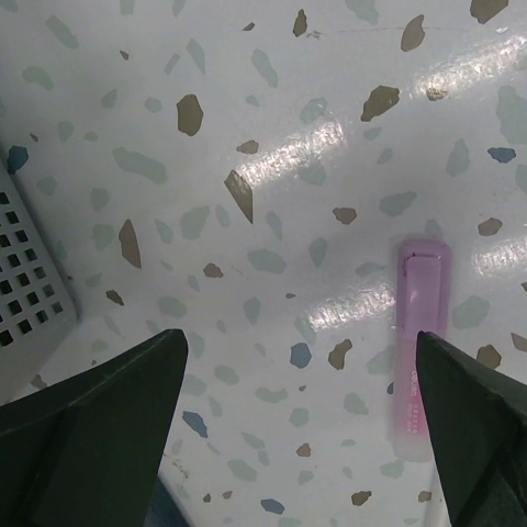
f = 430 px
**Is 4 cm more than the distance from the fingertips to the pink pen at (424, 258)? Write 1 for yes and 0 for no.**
0

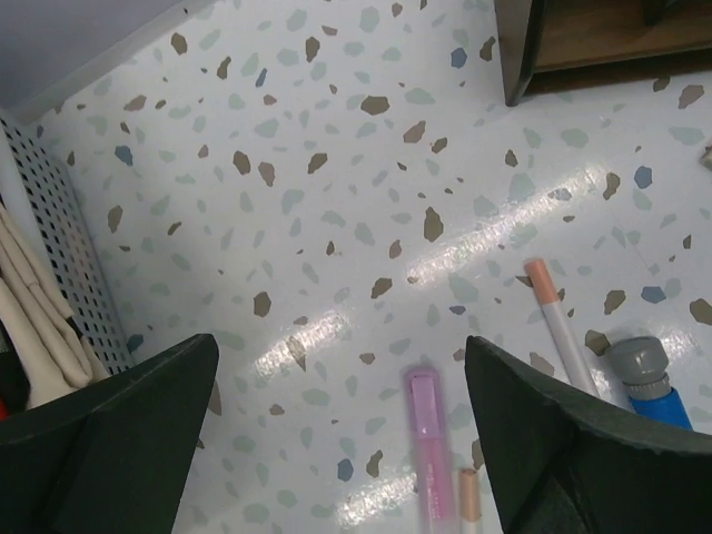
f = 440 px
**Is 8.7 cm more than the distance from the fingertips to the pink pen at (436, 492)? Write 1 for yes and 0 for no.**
0

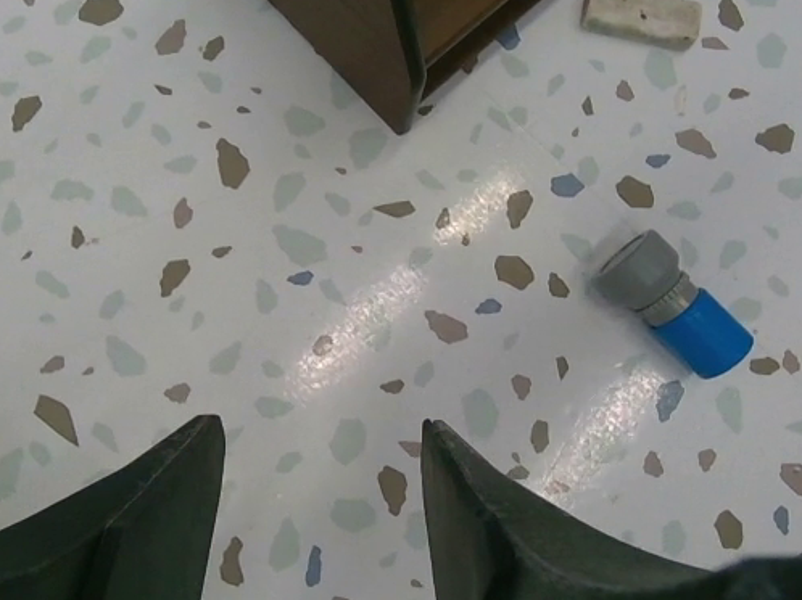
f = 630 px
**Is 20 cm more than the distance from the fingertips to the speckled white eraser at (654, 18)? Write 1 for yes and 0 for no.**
0

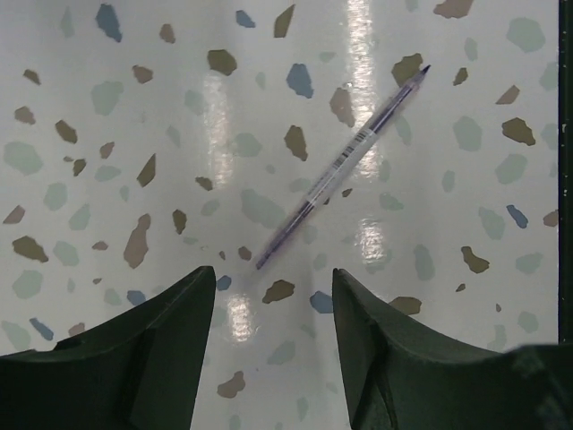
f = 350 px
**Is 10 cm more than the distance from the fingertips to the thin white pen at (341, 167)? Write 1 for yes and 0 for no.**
1

